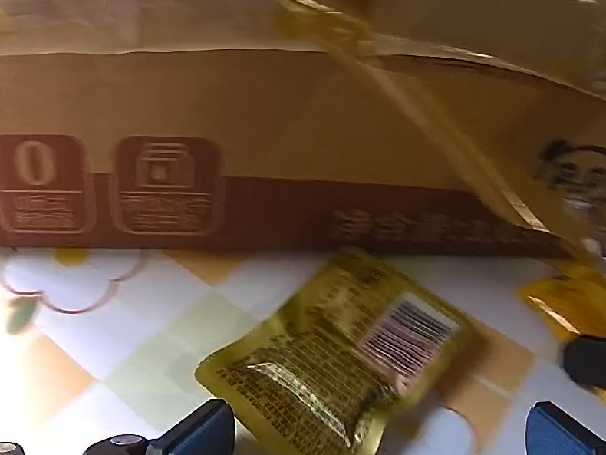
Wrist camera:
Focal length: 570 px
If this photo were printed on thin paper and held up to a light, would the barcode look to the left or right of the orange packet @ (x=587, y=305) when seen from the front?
Left.
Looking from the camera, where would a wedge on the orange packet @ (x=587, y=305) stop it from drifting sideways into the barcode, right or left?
Left.
